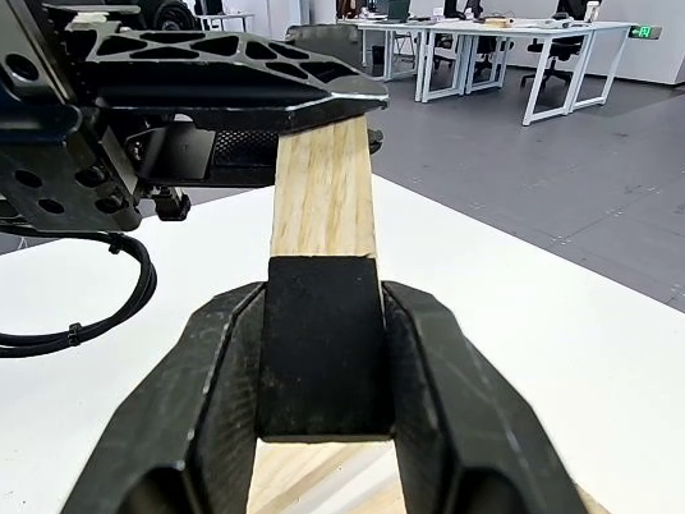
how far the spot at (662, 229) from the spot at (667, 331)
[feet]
6.4 feet.

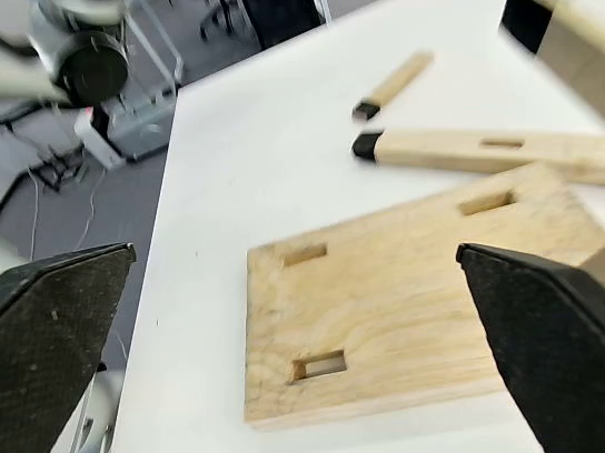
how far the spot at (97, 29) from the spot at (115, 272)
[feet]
1.0 feet.

